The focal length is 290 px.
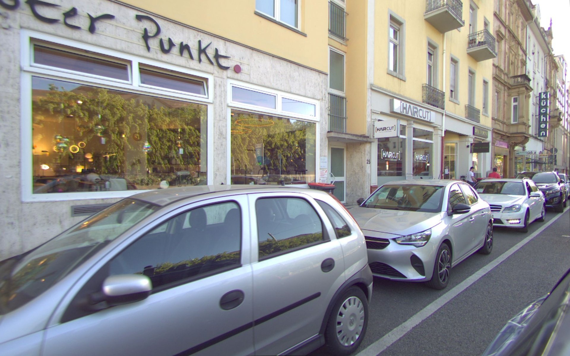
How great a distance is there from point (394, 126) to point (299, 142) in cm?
352

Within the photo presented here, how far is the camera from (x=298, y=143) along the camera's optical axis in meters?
9.89

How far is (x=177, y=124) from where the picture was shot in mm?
14830

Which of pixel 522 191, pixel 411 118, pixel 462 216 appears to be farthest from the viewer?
pixel 411 118

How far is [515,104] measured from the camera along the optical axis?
24.2m

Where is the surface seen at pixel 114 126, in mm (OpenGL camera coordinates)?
(-8854, 2466, -15613)

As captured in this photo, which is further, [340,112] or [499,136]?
[499,136]

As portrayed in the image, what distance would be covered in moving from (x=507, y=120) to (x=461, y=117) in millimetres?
10090

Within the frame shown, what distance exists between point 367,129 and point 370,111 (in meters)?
0.67

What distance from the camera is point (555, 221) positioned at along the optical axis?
9.18m

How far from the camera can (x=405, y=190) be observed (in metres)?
5.13

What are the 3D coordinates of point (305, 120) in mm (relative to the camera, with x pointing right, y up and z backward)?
(782, 1684, -9603)

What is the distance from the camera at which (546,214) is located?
35.2 feet

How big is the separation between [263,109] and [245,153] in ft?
15.8

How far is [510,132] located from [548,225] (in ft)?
61.1

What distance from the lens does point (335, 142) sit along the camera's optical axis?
10.9 m

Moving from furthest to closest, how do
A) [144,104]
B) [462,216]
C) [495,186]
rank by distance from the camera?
[144,104]
[495,186]
[462,216]

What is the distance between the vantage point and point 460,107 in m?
16.9

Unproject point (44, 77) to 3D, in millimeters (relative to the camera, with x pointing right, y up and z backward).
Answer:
(-3825, 1513, -4765)

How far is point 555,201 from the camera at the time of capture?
11675 mm

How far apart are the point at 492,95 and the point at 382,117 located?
48.1 feet

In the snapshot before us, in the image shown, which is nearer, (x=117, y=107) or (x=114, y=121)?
(x=117, y=107)

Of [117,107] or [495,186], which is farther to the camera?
[117,107]
